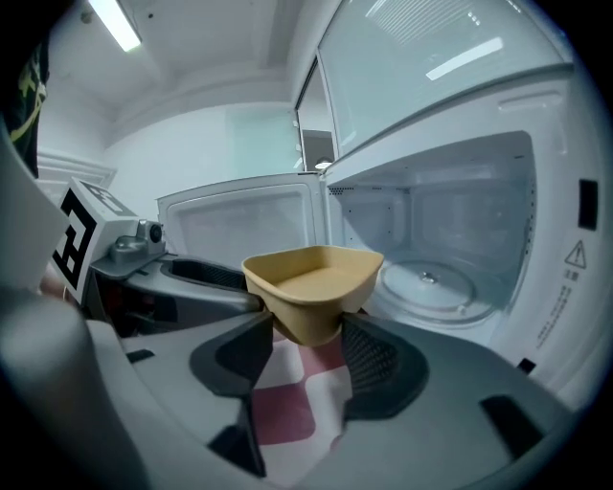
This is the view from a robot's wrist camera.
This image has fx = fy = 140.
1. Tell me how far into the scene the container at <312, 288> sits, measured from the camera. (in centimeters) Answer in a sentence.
From the viewpoint of this photo, the container at <312, 288> is 14.8 centimeters away.
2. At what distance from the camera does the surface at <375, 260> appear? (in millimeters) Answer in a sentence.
The range from the camera to the surface at <375, 260> is 155 millimeters.
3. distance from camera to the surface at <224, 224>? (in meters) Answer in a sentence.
The surface at <224, 224> is at a depth of 0.264 meters.
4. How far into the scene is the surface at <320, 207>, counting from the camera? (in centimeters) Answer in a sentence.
The camera sees the surface at <320, 207> at a depth of 28.9 centimeters.
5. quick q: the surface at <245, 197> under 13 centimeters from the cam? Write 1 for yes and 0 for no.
0
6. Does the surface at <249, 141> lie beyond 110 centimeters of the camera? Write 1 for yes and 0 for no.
1
